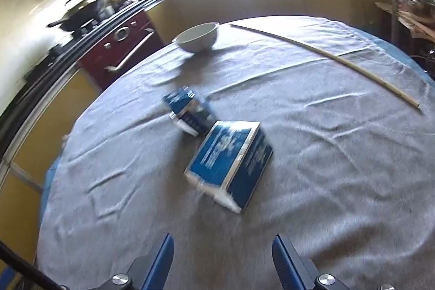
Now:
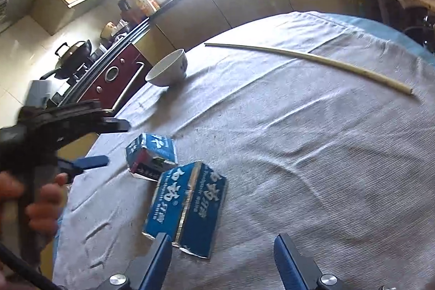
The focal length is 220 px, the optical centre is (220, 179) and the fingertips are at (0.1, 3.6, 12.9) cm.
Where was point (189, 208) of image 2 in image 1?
[242, 160]
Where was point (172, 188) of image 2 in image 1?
[226, 139]
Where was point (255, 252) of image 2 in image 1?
[305, 200]
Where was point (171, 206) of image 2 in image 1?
[223, 156]
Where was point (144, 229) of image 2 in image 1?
[188, 171]
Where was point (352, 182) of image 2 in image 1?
[376, 157]
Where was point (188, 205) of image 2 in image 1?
[241, 157]
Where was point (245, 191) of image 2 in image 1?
[292, 151]
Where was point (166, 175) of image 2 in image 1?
[220, 126]
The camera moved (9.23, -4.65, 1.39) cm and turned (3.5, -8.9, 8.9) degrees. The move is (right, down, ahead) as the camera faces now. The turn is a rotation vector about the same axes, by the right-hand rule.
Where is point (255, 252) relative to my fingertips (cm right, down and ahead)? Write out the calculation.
In image 1: (305, 200)
Lens distortion: small
With the camera's turn undone = (305, 200) rotated by (-3.5, 8.9, -8.9) degrees = (351, 198)
Shift in x = 351 - 255 = 96 px
Pixels from centre = 351 - 220 = 131 px
Depth = (focal length * move right - pixels from centre * move ahead) / shift = (220 * 9.23 - 131 * 1.39) / 96 = (2030.6 - 182.09) / 96 = 1848.51 / 96 = 19.3 cm
Right of the camera ≈ 3.2 cm
Down from the camera ≈ 6.7 cm
Offset = (right, down, depth) - fingertips = (3.2, 6.7, 19.3) - (0.1, 3.6, 12.9) = (3.1, 3.1, 6.4) cm
Would closing now pinch that exact spot? no
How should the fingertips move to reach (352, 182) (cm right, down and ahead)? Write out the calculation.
In image 1: (376, 157)
Lens distortion: too large to triangulate
Depth by eye ≈ 16.5 cm
Right of the camera ≈ 11.4 cm
Down from the camera ≈ 0.3 cm
Offset = (right, down, depth) - fingertips = (11.4, 0.3, 16.5) - (0.1, 3.6, 12.9) = (11.3, -3.3, 3.6) cm
Would closing now pinch that exact spot? no
